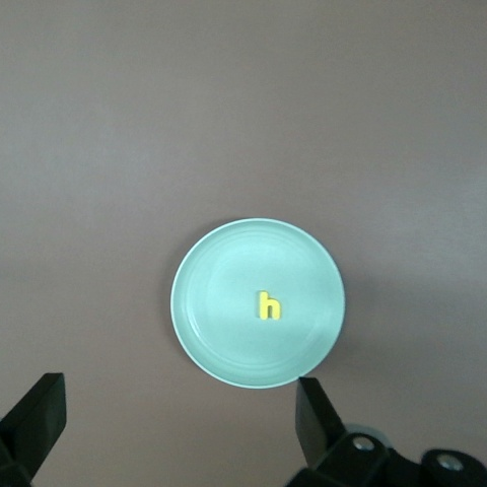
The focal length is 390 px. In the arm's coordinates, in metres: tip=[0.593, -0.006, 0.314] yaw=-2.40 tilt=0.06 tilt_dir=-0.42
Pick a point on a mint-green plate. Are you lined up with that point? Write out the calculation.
Mint-green plate: at (258, 293)
Going straight down, the gripper lands at: (204, 291)
Gap right in the picture ≈ 0.065 m
Gap up in the picture ≈ -0.004 m
Picture right, in the arm's axes = (cos(yaw), sin(yaw)) = (cos(-2.40), sin(-2.40)) = (-0.737, -0.675)
Picture up, in the arm's axes = (-sin(yaw), cos(yaw)) = (0.675, -0.737)
Move = gap right × picture right + gap up × picture up = 0.065 × (-0.737, -0.675) + (-0.004) × (0.675, -0.737) = (-0.051, -0.041) m
Target = tip + move = (0.593, -0.006) + (-0.051, -0.041) = (0.542, -0.047) m
Distance to move = √((-0.051)² + (-0.041)²) = 0.065 m
Lined up (within 0.02 m)? 0.065 ≥ 0.02, so no
